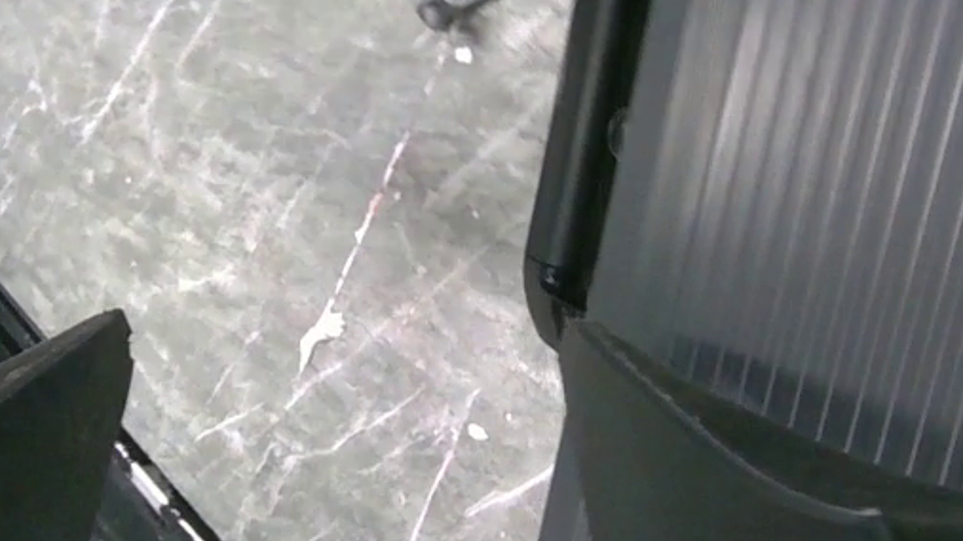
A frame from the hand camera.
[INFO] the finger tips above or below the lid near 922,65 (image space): below
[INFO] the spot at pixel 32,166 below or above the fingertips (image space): above
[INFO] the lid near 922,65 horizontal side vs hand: right
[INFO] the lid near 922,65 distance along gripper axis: 32 mm
